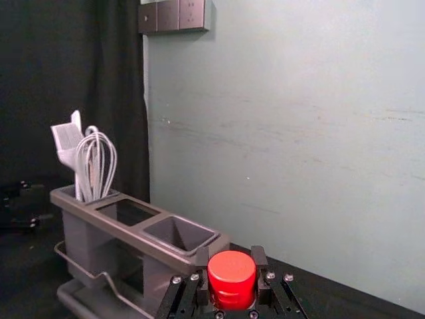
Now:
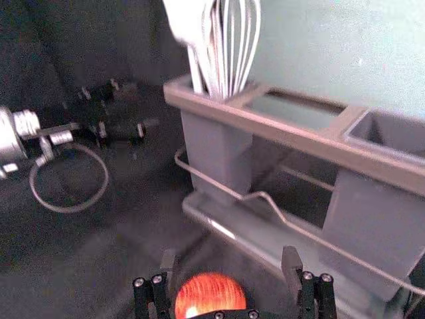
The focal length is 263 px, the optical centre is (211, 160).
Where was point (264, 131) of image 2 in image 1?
[103, 227]
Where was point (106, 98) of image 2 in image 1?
[12, 195]
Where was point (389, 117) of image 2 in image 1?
[180, 222]
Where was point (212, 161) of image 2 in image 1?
[80, 250]
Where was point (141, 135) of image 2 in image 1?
[32, 226]
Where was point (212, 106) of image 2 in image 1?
[77, 208]
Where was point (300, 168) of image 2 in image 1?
hidden
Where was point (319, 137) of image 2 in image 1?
[127, 232]
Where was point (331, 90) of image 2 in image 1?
[229, 196]
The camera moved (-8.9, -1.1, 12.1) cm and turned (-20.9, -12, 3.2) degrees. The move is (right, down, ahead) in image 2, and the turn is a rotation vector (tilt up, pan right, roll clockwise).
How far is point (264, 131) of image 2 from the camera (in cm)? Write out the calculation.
Match in image 1: (103, 227)
Lens distortion: small
Without the rotation = (103, 227) rotated by (20.9, 12, -3.2) degrees = (166, 132)
Shift in x = 166 − 264 = -98 px
Pixels from centre = 166 − 211 = -45 px
Depth = (focal length × move right − pixels from centre × move ahead) ÷ shift = (263 × (-8.9) − (-45) × 12.1) ÷ (-98) = (-2340.7 − (-544.5)) ÷ (-98) = -1796.2 ÷ (-98) = 18.3 cm
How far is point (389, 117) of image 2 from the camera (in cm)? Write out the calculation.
Match in image 1: (180, 222)
Lens distortion: small
Without the rotation = (180, 222) rotated by (20.9, 12, -3.2) degrees = (237, 124)
Shift in x = 237 − 389 = -152 px
Pixels from centre = 237 − 211 = 26 px
Depth = (focal length × move right − pixels from centre × move ahead) ÷ shift = (263 × (-8.9) − 26 × 12.1) ÷ (-152) = (-2340.7 − 314.6) ÷ (-152) = -2655.3 ÷ (-152) = 17.5 cm
